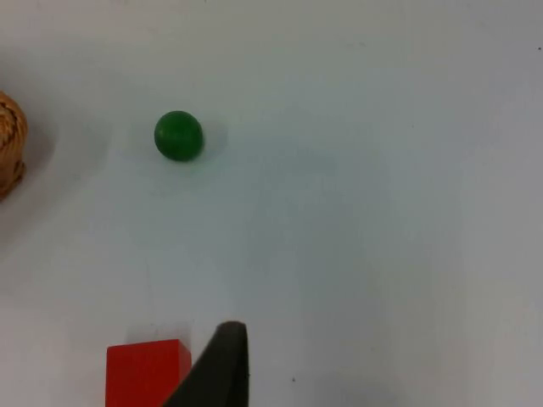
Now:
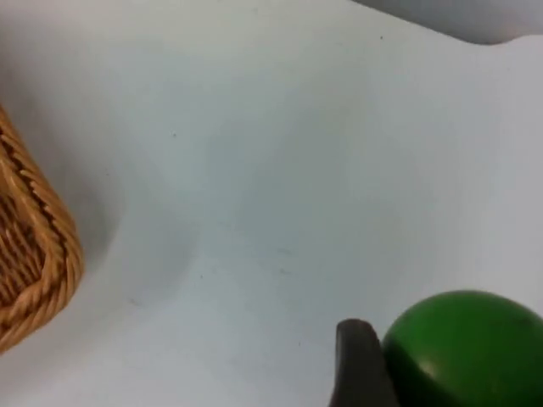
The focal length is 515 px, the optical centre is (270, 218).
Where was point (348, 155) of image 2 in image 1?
[198, 65]
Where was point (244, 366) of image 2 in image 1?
[156, 194]
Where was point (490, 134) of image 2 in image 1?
[286, 32]
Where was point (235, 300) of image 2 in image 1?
[142, 160]
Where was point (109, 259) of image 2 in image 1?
[54, 157]
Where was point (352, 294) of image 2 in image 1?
[219, 137]
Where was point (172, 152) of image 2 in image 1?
[84, 92]
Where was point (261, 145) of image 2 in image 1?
[141, 74]
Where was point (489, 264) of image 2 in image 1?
[304, 98]
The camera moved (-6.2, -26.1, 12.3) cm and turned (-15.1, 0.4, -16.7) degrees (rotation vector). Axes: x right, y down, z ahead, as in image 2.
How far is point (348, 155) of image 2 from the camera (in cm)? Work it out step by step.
Same point in image 1: (198, 65)
Lens distortion: small
Without the rotation = (198, 65) rotated by (15.1, -0.4, 16.7) degrees = (259, -115)
Parallax in y = -115 - 155 = -270 px
Pixels from centre = -115 - 218 = -333 px
Depth = (focal length * move down - pixels from centre * move ahead) / parallax = (515 * (-26.1) - (-333) * 12.3) / (-270) = (-13441.5 - (-4095.9)) / (-270) = -9345.6 / (-270) = 34.6 cm
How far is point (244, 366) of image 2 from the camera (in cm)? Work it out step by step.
Same point in image 1: (156, 194)
Lens distortion: small
Without the rotation = (156, 194) rotated by (15.1, -0.4, 16.7) degrees = (179, 20)
Parallax in y = 20 - 366 = -346 px
Pixels from centre = 20 - 218 = -198 px
Depth = (focal length * move down - pixels from centre * move ahead) / parallax = (515 * (-26.1) - (-198) * 12.3) / (-346) = (-13441.5 - (-2435.4)) / (-346) = -11006.1 / (-346) = 31.8 cm
